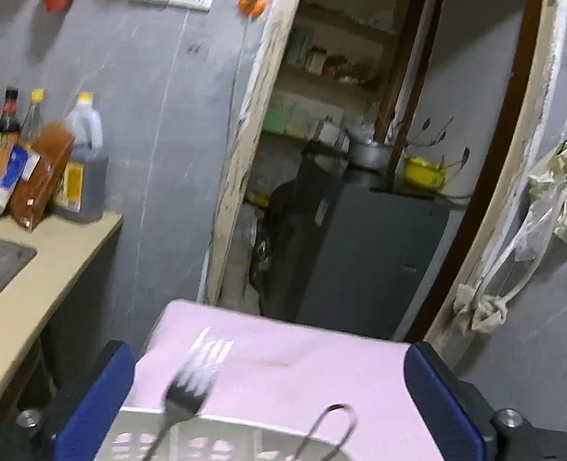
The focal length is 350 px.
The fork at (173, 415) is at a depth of 19.2 cm.
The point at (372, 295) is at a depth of 132.6 cm.
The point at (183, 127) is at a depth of 66.6 cm.
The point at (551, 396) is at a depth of 61.4 cm.
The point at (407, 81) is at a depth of 179.1 cm.
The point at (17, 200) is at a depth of 51.9 cm.
